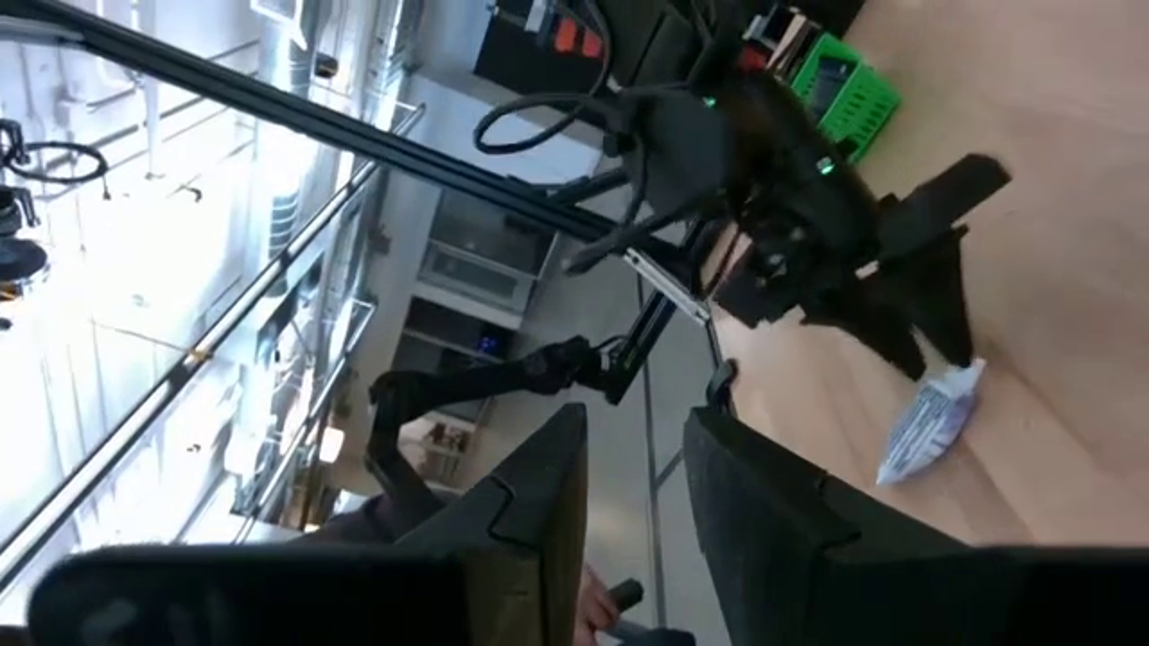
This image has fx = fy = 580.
[request] What's the distance to the package at pixel (930, 424) from the camera position?
[reply] 33.7 cm
[request] What is the longest dimension of the package at pixel (930, 424)?
[reply] 8.1 cm
